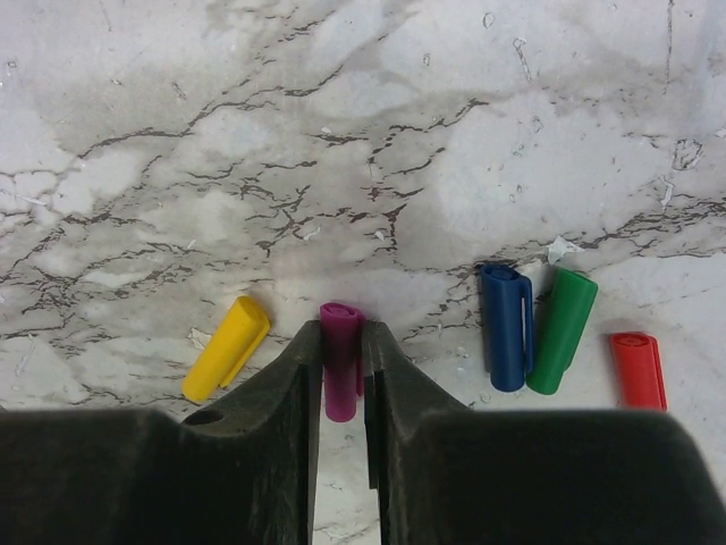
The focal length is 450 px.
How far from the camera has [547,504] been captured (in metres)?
0.030

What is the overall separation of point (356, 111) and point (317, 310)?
0.064 metres

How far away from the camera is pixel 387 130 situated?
0.129m

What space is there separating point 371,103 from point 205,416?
9.4 centimetres

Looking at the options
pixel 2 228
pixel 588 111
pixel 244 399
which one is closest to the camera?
pixel 244 399

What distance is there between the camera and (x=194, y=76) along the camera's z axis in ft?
0.417

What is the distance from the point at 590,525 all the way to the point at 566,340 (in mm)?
119

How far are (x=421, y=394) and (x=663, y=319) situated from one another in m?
0.106

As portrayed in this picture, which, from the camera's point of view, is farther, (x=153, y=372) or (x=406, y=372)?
(x=153, y=372)

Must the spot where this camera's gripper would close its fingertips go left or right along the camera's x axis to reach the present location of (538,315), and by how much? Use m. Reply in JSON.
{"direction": "right", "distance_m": 0.064}

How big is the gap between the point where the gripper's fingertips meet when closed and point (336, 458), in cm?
5.7

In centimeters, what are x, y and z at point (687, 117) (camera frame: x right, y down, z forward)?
(9.1, -4.4, 12.4)

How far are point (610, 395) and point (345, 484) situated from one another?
104mm

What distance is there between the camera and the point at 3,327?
0.522 feet

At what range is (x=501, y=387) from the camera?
14.6cm

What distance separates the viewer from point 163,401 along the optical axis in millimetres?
166

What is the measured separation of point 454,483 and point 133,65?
0.142m

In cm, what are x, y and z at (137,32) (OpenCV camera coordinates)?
(-6.4, -6.8, 12.4)

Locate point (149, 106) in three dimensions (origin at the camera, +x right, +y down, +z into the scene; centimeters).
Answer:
(-6.4, -5.0, 13.1)

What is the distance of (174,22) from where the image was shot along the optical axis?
0.402ft

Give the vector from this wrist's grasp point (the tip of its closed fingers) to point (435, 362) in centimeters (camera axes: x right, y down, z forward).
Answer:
(3.1, 1.2, 0.5)

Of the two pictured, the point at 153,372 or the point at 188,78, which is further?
the point at 153,372

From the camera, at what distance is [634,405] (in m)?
0.150

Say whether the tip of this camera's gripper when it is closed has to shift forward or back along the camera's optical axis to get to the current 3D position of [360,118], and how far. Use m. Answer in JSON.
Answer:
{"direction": "back", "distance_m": 0.020}

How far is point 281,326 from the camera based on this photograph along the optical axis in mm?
153

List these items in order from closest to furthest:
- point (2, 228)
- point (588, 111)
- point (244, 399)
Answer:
1. point (244, 399)
2. point (588, 111)
3. point (2, 228)

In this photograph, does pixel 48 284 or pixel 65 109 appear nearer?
pixel 65 109
